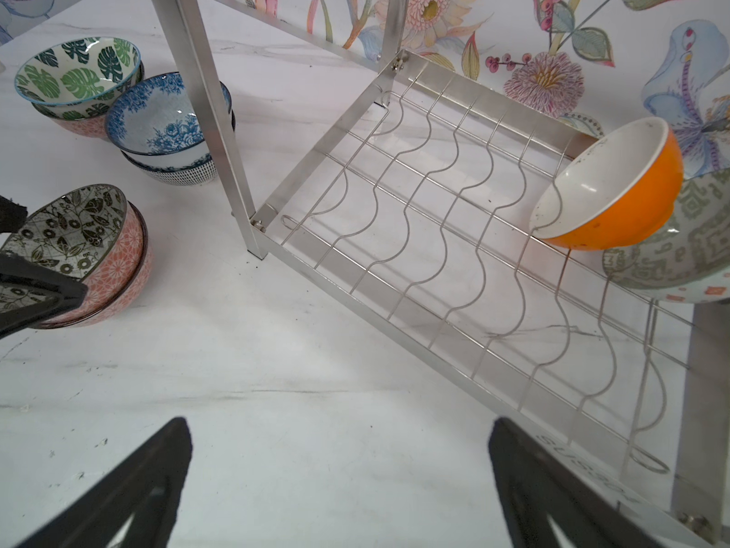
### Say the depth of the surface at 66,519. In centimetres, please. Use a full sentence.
The depth of the surface at 66,519 is 5.7 cm.

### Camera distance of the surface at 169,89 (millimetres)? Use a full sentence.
The surface at 169,89 is at a depth of 299 mm.

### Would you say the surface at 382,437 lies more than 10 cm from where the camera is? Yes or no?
yes

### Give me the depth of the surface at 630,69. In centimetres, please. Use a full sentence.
In this image, the depth of the surface at 630,69 is roughly 37.5 cm.

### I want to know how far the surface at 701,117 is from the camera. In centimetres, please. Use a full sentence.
The camera sees the surface at 701,117 at a depth of 38.5 cm.

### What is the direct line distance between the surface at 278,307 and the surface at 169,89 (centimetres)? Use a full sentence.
Going straight from the surface at 278,307 to the surface at 169,89 covers 24.4 cm.

